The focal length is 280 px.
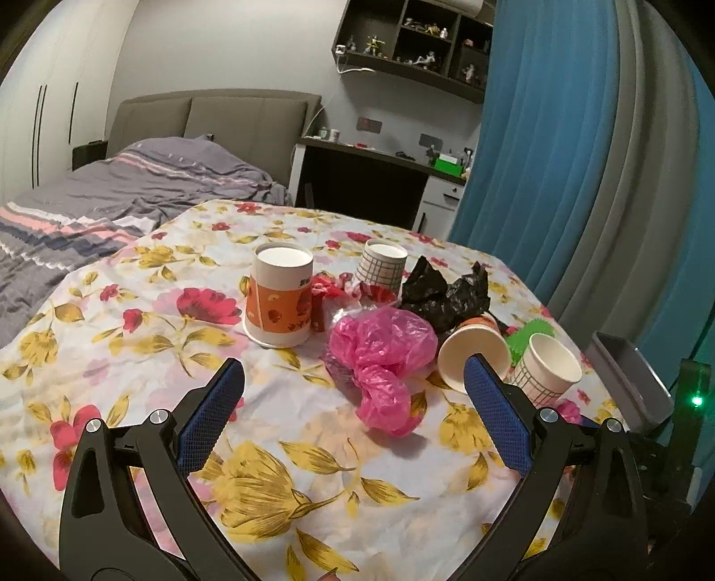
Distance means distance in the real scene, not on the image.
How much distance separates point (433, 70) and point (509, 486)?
195.0 cm

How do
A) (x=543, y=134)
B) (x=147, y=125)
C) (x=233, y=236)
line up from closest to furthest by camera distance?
(x=233, y=236) → (x=543, y=134) → (x=147, y=125)

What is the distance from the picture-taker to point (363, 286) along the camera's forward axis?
0.281 meters

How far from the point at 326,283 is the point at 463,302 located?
0.462 feet

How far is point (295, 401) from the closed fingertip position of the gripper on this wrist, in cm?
9.8

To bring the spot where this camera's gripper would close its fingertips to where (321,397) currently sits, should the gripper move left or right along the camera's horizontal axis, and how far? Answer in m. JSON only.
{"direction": "left", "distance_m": 0.027}

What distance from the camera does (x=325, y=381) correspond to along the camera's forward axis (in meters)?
0.221

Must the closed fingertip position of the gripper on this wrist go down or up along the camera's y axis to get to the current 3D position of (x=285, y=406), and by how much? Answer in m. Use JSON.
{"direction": "down", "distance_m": 0.058}

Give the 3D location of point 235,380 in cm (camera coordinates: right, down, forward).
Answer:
(-4.7, 3.7, 9.6)

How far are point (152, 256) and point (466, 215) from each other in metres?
1.320

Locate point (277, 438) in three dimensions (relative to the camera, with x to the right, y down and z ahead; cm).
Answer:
(-5.4, 10.7, 16.4)

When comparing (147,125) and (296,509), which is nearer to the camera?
(296,509)

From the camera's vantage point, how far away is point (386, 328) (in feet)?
0.661

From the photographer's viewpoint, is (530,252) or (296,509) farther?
(530,252)

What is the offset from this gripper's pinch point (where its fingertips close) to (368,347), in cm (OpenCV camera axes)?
(0.9, 0.9, 6.0)

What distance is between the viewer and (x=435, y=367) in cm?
26.6

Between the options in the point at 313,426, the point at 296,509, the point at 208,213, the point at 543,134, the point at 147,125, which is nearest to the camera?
the point at 296,509

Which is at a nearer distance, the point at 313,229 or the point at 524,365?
the point at 524,365

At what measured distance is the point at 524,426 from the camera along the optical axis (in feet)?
0.202

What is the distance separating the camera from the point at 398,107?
1591 millimetres

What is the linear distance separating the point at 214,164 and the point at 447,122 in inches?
62.16

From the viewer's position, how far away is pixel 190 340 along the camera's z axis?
0.704ft

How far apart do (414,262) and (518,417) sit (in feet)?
1.466

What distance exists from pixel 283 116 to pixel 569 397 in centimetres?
180.0

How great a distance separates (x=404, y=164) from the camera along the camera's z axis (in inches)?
51.25

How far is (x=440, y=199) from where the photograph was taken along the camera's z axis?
1.371 meters

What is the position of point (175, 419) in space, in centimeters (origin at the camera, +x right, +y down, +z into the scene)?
(-5.5, 4.1, 6.2)
